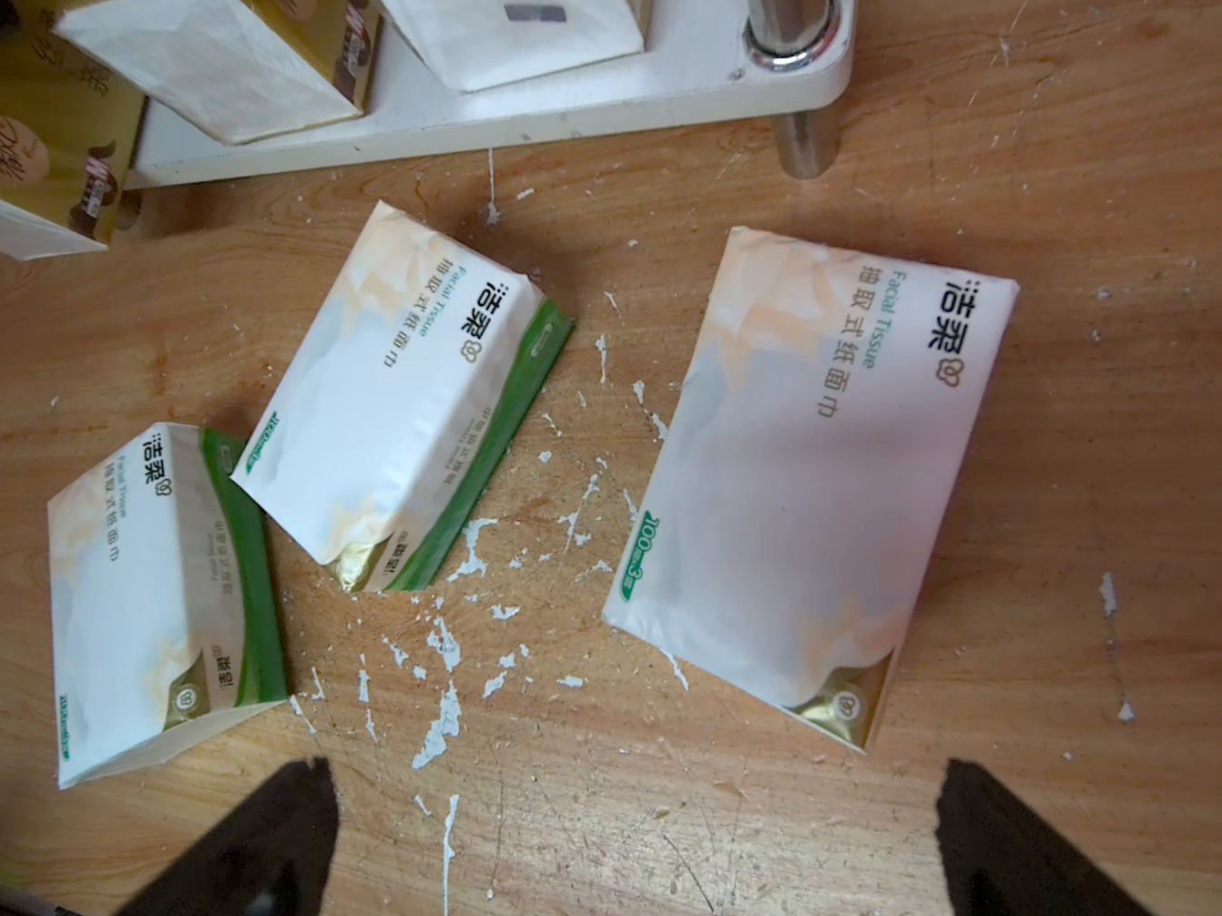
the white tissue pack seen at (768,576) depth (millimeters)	181
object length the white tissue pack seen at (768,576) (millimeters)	129
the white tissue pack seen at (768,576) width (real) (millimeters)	85
